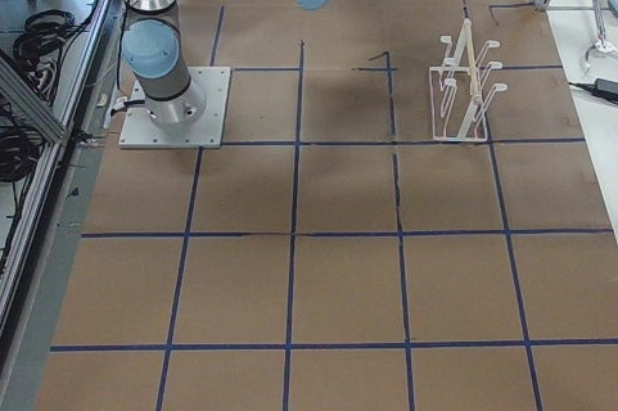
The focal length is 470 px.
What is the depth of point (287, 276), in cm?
101.4
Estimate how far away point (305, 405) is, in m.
0.89
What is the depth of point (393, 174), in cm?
113.7
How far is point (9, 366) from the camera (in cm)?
169.5
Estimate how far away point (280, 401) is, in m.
0.90
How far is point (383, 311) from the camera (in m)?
0.98
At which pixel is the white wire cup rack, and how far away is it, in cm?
(456, 113), 120.2 cm
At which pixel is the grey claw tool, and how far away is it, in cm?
(601, 41), 141.8 cm
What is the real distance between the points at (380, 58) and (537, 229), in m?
0.61
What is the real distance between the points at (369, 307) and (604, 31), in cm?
112.3
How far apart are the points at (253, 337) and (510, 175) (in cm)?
68.6
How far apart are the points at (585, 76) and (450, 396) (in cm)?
97.8
